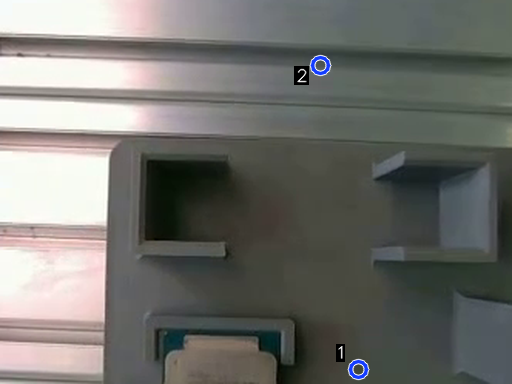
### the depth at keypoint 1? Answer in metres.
0.247 meters

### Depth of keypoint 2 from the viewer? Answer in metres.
0.265 meters

